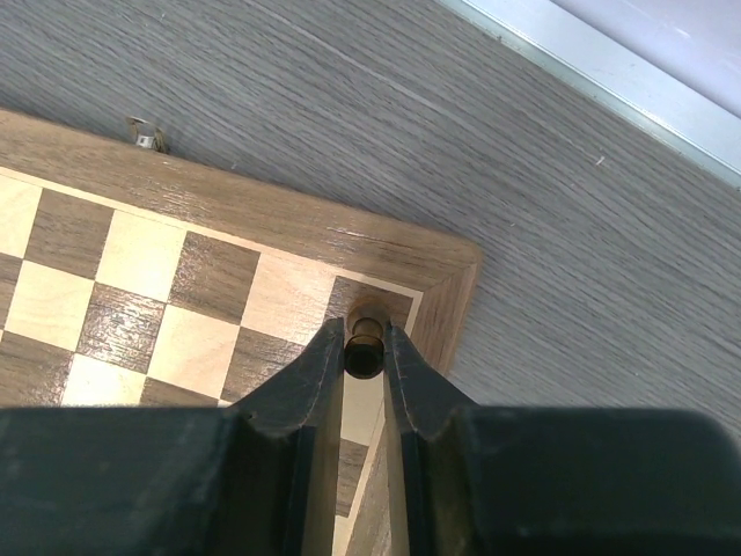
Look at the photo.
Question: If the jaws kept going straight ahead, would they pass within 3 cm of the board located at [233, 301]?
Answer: no

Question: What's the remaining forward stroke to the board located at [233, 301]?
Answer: about 0.9 in

